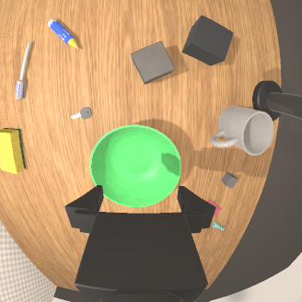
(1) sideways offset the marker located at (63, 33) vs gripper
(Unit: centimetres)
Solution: 13.8 left
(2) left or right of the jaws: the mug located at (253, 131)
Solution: right
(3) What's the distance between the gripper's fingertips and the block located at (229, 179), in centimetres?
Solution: 22.8
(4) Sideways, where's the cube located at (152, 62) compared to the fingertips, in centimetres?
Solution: 1.8 right
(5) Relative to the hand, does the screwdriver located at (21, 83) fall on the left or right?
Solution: left
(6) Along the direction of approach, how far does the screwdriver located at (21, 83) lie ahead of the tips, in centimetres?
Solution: 11.9
